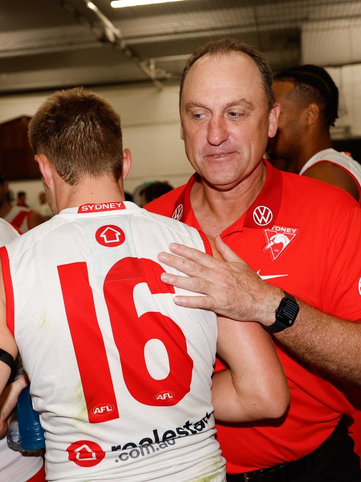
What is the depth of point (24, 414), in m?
1.465
